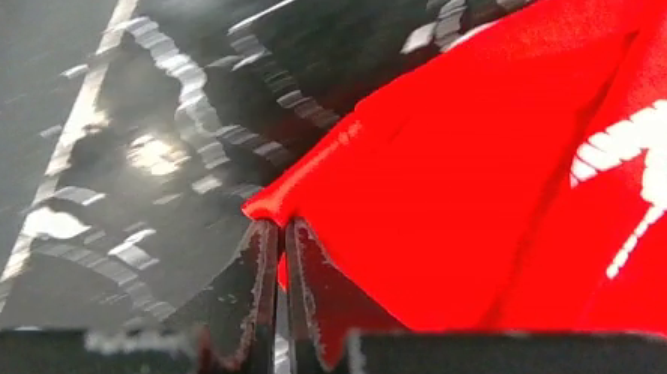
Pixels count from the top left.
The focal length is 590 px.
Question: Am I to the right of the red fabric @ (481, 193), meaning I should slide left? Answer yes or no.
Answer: No

